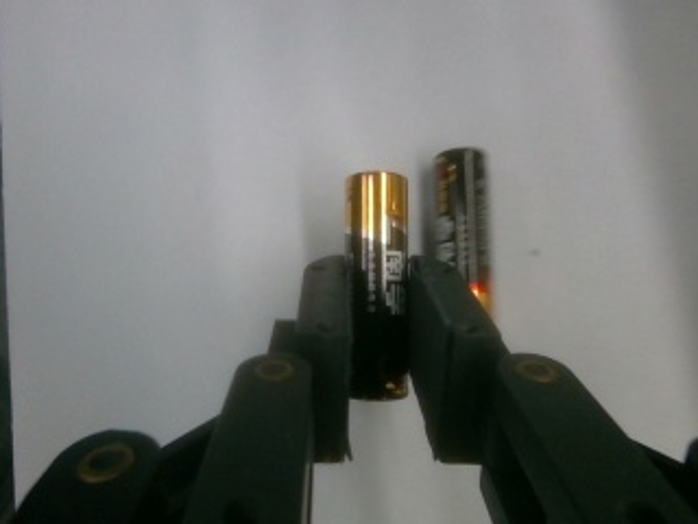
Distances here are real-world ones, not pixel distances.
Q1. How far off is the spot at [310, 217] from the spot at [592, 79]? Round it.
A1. 9 cm

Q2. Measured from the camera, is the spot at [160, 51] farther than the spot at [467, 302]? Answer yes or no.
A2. yes

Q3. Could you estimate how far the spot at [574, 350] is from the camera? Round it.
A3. 13 cm

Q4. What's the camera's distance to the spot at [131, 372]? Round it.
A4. 12 cm

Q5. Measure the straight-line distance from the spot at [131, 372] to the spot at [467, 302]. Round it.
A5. 9 cm

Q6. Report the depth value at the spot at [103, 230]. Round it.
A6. 12 cm

